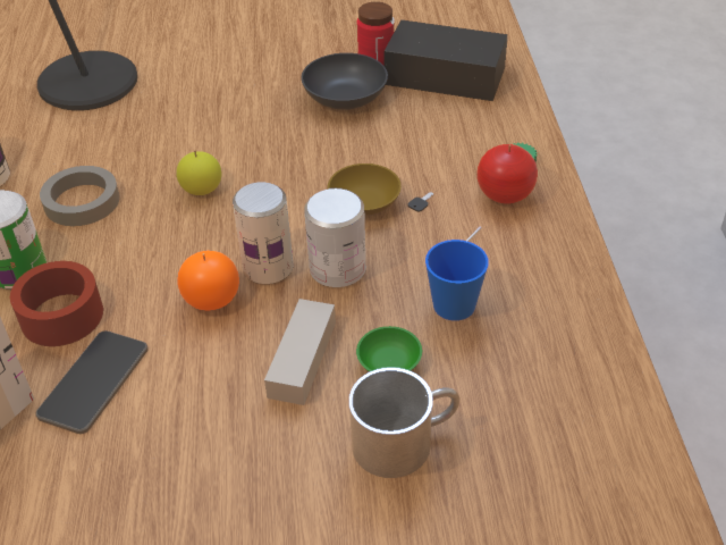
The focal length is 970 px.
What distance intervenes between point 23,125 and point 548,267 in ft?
2.77

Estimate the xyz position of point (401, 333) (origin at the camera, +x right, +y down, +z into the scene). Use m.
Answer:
(0.046, 0.073, 1.162)

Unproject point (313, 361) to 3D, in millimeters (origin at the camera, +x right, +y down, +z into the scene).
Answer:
(-57, 103, 1120)

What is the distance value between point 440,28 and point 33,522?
98.6cm

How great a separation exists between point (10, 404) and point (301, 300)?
0.35 m

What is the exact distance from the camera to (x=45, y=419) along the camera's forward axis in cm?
109.6

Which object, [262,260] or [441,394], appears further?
[262,260]

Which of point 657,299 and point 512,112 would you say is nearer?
point 512,112

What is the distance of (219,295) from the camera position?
1.18 meters

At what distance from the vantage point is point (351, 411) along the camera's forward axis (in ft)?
3.29

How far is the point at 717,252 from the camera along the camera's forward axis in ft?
8.18

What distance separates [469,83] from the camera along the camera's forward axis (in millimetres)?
1527

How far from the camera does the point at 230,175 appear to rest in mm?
1417

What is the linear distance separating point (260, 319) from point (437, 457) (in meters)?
0.30

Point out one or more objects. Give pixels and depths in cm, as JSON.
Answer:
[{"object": "block", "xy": [300, 352], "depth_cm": 112.4}, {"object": "can", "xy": [263, 232], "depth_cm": 118.5}, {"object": "jar", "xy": [374, 30], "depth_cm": 155.4}]

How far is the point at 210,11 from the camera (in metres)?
1.76

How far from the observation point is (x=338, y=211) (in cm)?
118.3

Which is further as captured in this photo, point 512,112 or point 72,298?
point 512,112
